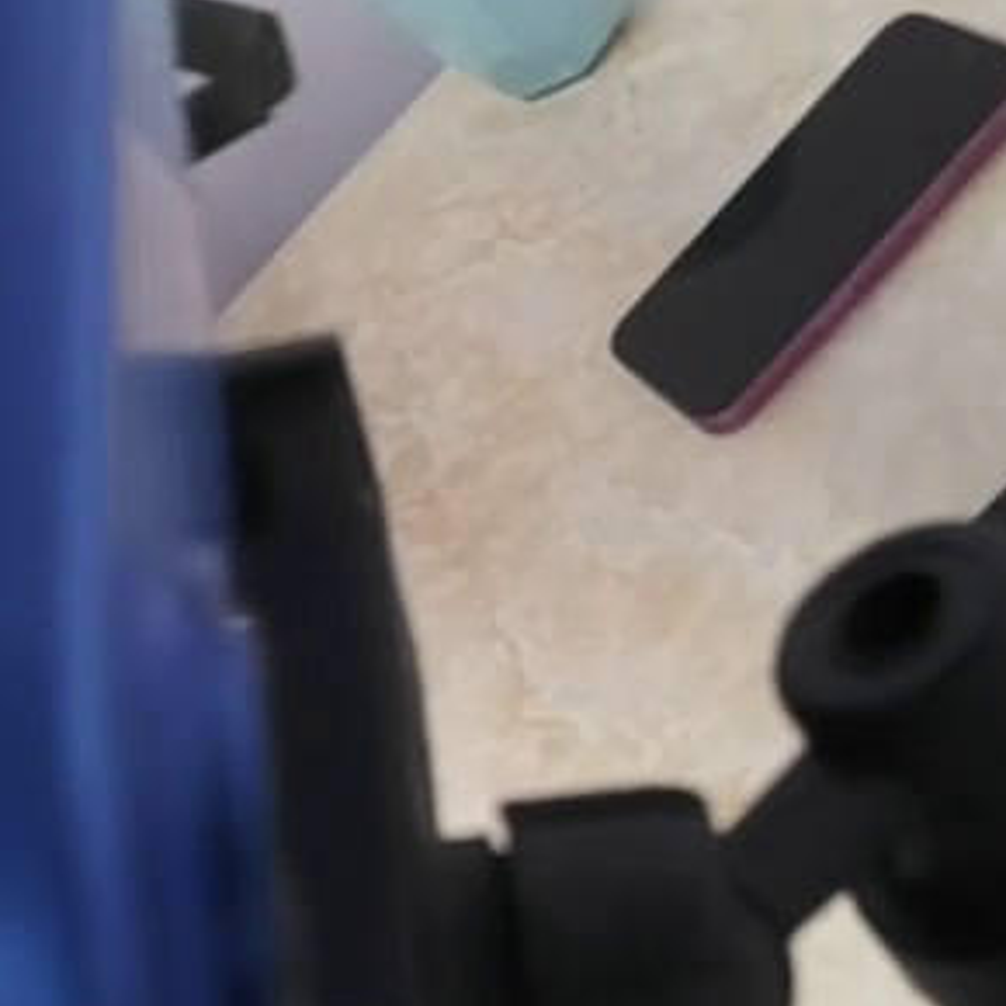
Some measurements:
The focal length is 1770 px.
Because of the phone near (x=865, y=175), which side of the frame is the safe lane, right or left? Answer in JSON.
Answer: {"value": "left"}
Which side of the phone do I nudge, left or right, so it ends up farther from the middle of the image? Answer in JSON.
Answer: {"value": "left"}
